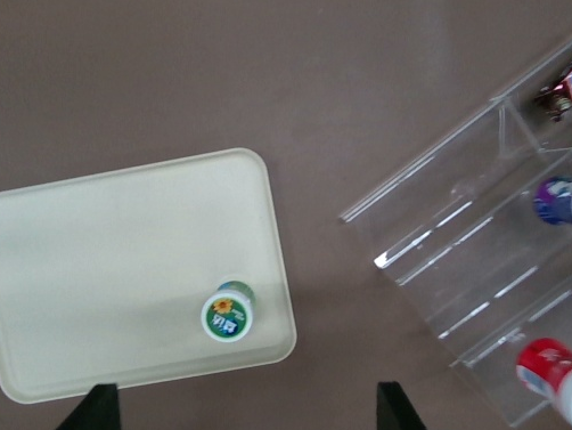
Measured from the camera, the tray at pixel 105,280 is 21.4 in away.
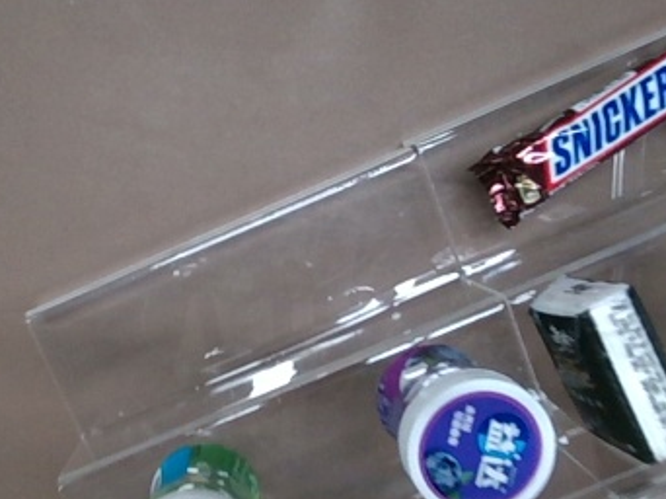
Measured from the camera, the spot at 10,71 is 16.4 in away.
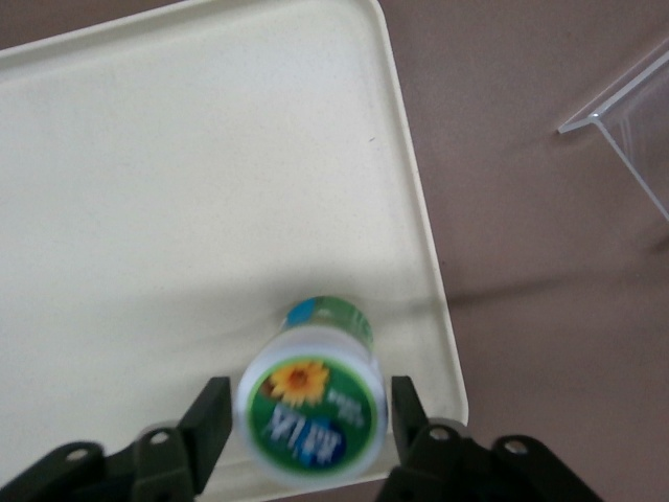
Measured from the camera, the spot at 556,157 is 8.3 in away.
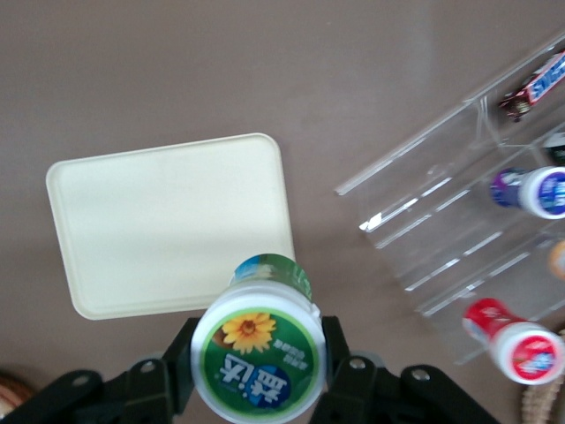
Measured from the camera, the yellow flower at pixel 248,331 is 5.2 in away.
